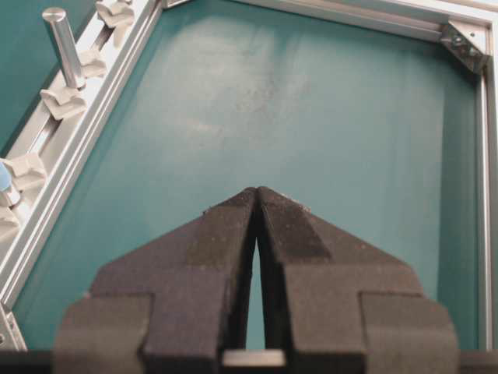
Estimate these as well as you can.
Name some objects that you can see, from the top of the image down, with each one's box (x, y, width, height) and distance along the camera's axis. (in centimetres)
- aluminum profile frame: [0, 0, 498, 350], 27.7 cm
- silver metal rod: [42, 7, 44, 82], 26.0 cm
- silver metal rod: [477, 76, 16, 275], 29.1 cm

